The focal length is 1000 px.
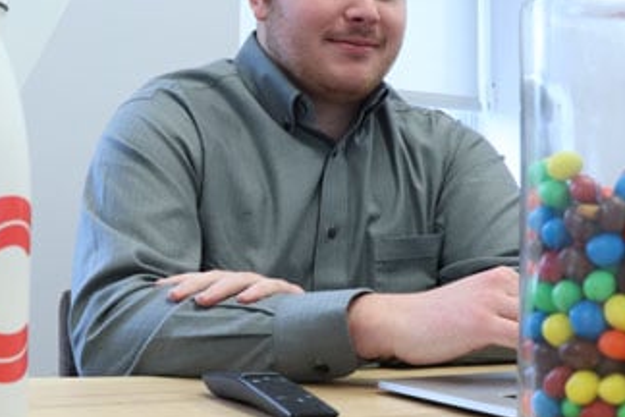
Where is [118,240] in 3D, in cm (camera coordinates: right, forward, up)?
(-24, 121, -4)

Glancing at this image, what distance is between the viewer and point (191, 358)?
100cm

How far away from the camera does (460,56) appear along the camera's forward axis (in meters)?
2.65

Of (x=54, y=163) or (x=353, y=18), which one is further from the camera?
(x=54, y=163)

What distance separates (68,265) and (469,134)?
2.65 feet

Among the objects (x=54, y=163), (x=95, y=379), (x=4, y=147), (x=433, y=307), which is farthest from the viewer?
(x=54, y=163)

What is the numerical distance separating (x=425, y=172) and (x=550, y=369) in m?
1.15

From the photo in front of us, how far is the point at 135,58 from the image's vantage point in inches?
80.5

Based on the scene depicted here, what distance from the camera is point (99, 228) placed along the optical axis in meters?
1.25

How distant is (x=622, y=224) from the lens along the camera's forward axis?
20.0 inches

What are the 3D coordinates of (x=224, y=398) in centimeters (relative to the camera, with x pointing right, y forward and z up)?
(-7, 80, -15)

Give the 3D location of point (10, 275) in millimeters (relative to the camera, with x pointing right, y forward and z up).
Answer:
(-147, 477, -32)

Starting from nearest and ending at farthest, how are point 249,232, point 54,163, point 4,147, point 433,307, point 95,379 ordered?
1. point 4,147
2. point 95,379
3. point 433,307
4. point 249,232
5. point 54,163

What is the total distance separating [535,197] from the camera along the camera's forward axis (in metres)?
0.55

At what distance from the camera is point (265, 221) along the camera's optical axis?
4.97ft

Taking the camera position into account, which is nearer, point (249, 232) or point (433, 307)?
point (433, 307)

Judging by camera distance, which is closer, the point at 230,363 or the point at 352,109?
the point at 230,363

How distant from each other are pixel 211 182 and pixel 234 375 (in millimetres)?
716

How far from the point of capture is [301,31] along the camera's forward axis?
162 cm

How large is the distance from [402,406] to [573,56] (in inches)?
13.4

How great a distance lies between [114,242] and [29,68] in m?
0.85

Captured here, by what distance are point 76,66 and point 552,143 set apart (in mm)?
1568

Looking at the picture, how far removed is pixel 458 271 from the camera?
153cm
